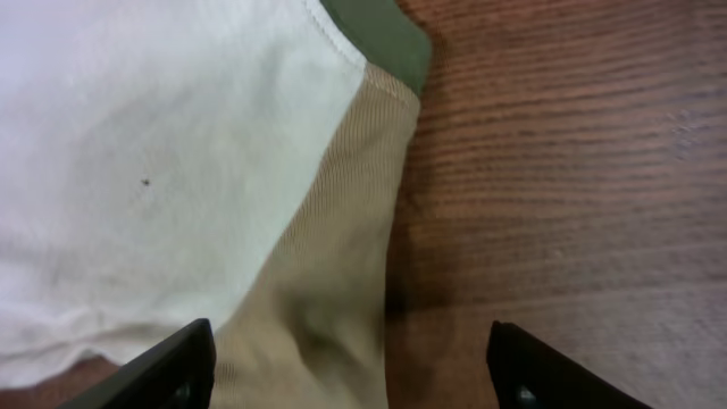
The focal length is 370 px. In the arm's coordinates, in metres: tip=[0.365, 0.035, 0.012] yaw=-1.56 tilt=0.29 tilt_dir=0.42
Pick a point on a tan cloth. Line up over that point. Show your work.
Tan cloth: pixel (301, 339)
Where the gripper would land: (368, 302)
Error right in the picture ≈ -0.021 m
Error up in the picture ≈ -0.013 m
Picture right, in the arm's axes = (cos(yaw), sin(yaw)) = (cos(-1.56), sin(-1.56)) = (0.011, -1.000)
Picture up, in the arm's axes = (-sin(yaw), cos(yaw)) = (1.000, 0.011)
Move = error right × picture right + error up × picture up = -0.021 × (0.011, -1.000) + (-0.013) × (1.000, 0.011) = (-0.013, 0.021) m
New position = tip + move = (0.365, 0.035) + (-0.013, 0.021) = (0.352, 0.056) m
Length of the move = √((-0.013)² + 0.021²) = 0.025 m
Lined up before the move (within 0.02 m)? 0.025 ≥ 0.02, so no
